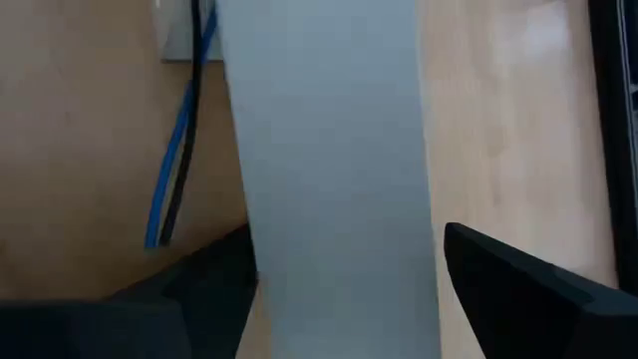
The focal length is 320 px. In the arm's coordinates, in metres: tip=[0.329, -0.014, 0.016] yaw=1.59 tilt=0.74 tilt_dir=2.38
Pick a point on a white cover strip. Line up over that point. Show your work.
White cover strip: pixel (329, 170)
Where the gripper would land: (353, 235)
Offset right in the image ≈ -0.024 m
Offset up in the image ≈ 0.016 m
Image right, in the arm's axes = (cos(yaw), sin(yaw)) = (cos(1.59), sin(1.59)) = (-0.019, 1.000)
Image up, in the arm's axes = (-sin(yaw), cos(yaw)) = (-1.000, -0.019)
Move = offset right · image right + offset up · image up = -0.024 · (-0.019, 1.000) + 0.016 · (-1.000, -0.019) = (-0.016, -0.024) m
Target = tip + move = (0.329, -0.014) + (-0.016, -0.024) = (0.313, -0.038) m
Distance to move = √((-0.016)² + (-0.024)²) = 0.029 m
Lined up already (within 0.02 m)? 0.029 ≥ 0.02, so no
